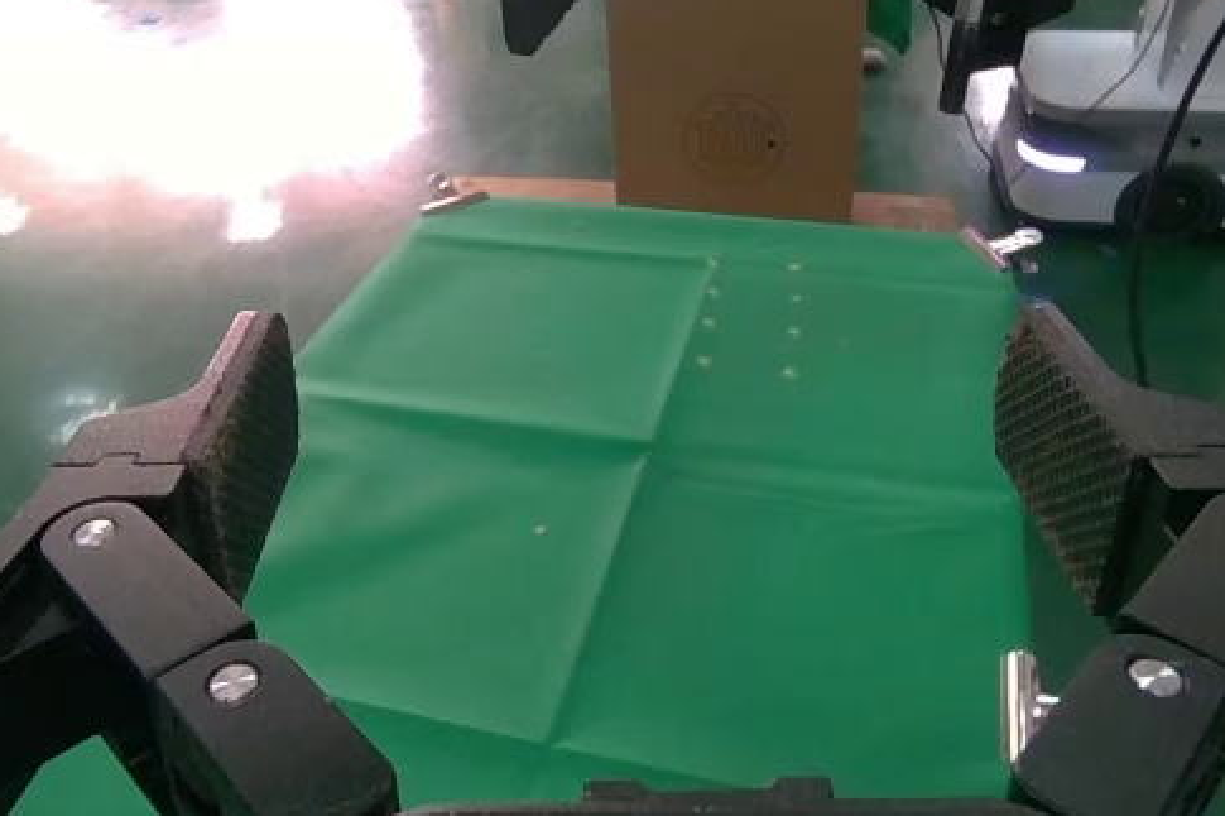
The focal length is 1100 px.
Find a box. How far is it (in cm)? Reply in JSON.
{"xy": [731, 31], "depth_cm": 153.7}
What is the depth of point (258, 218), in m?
2.25
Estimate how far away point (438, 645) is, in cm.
67.0
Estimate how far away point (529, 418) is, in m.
0.84
